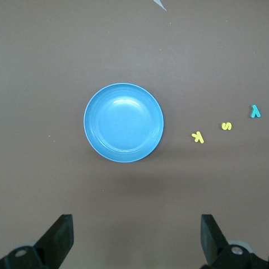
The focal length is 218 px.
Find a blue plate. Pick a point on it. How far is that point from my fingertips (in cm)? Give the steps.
Where the fingertips would meet: at (137, 219), depth: about 16.4 cm
Blue plate: at (122, 122), depth: about 55.3 cm
Ahead = object depth - fingertip depth = 55.3 - 16.4 = 38.9 cm
Right of the fingertips: about -6.2 cm
Down from the fingertips: about -9.8 cm
Distance = sqrt(ahead^2 + right^2 + down^2) = sqrt(38.9^2 + (-6.2)^2 + (-9.8)^2) = 40.6 cm
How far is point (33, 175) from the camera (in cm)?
58.5
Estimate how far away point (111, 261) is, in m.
0.63
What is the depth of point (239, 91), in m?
0.55
